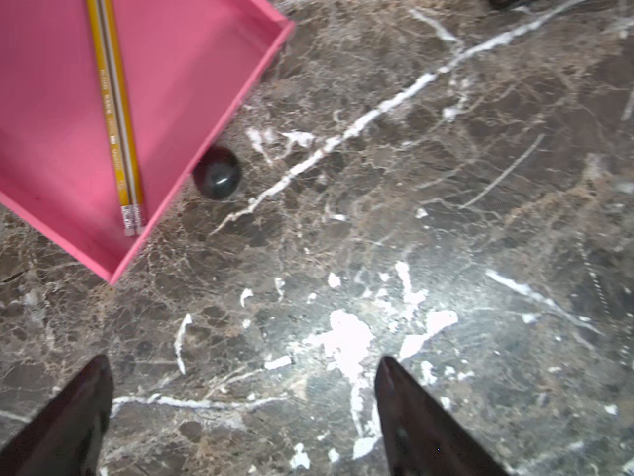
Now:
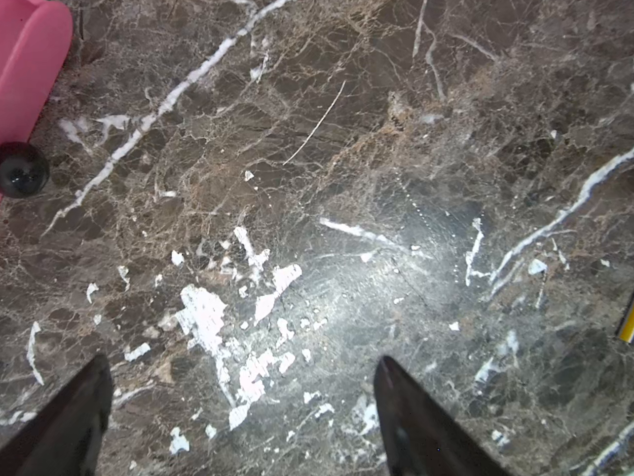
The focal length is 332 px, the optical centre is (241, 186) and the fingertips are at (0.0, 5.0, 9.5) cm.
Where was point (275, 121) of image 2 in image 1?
[459, 163]
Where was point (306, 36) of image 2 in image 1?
[509, 82]
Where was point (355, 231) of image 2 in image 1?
[522, 289]
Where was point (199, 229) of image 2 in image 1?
[361, 256]
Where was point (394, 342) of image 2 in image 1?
[541, 411]
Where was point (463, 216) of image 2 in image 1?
out of view
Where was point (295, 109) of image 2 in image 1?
[484, 155]
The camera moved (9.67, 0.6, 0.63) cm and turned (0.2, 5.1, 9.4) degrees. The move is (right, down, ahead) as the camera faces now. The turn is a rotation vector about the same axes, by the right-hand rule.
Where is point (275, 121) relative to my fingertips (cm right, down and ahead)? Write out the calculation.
In image 1: (459, 163)
Lens distortion: small
Without the rotation = (459, 163) rotated by (-0.2, -5.1, -9.4) degrees = (413, 134)
Parallax in x = 413 - 275 = 138 px
Pixels from centre = 413 - 241 = 172 px
Depth = (focal length · move right - pixels from centre · move ahead) / parallax = (332 · 9.67 - 172 · 0.63) / 138 = (3210.44 - 108.36) / 138 = 3102.08 / 138 = 22.5 cm
Right of the camera ≈ 2.3 cm
Down from the camera ≈ -4.1 cm
Offset = (right, down, depth) - fingertips = (2.3, -4.1, 22.5) - (0.0, 5.0, 9.5) = (2.3, -9.1, 13.0) cm
Is that point where the fingertips would close? no
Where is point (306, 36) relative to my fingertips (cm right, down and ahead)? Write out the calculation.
In image 1: (509, 82)
Lens distortion: small
Without the rotation = (509, 82) rotated by (-0.2, -5.1, -9.4) degrees = (445, 52)
Parallax in x = 445 - 306 = 139 px
Pixels from centre = 445 - 241 = 204 px
Depth = (focal length · move right - pixels from centre · move ahead) / parallax = (332 · 9.67 - 204 · 0.63) / 139 = (3210.44 - 128.52) / 139 = 3081.92 / 139 = 22.2 cm
Right of the camera ≈ 4.3 cm
Down from the camera ≈ -9.4 cm
Offset = (right, down, depth) - fingertips = (4.3, -9.4, 22.2) - (0.0, 5.0, 9.5) = (4.3, -14.4, 12.7) cm
Is that point where the fingertips would close? no
